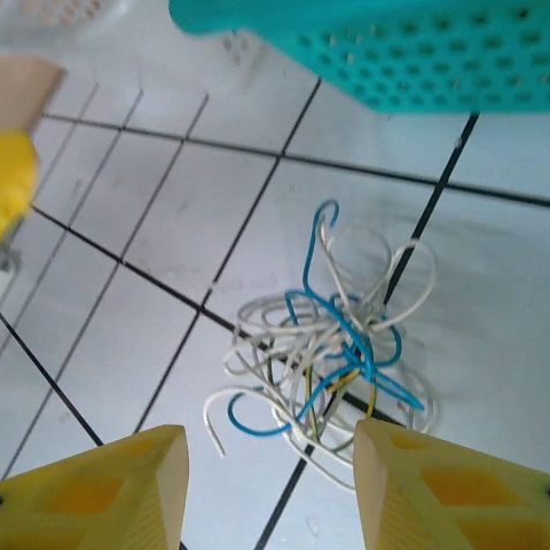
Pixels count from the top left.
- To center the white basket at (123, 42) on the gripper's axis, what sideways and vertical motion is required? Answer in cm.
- To line the gripper up with the white basket at (123, 42) in its own frame, it should move 7.5 centimeters to the left and 7.8 centimeters up.
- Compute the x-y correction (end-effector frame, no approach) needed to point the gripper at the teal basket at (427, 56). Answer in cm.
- Shift 5.5 centimeters to the right and 7.2 centimeters up.
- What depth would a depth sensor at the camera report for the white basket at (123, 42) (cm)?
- Maybe 23.8 centimeters.
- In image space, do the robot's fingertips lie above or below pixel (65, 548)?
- The robot's fingertips appear above pixel (65, 548) in the 2D image.
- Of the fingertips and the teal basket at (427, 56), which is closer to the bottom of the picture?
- The fingertips are closer to the bottom edge than the teal basket at (427, 56).
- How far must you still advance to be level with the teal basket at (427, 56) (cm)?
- Around 10.4 centimeters to go.
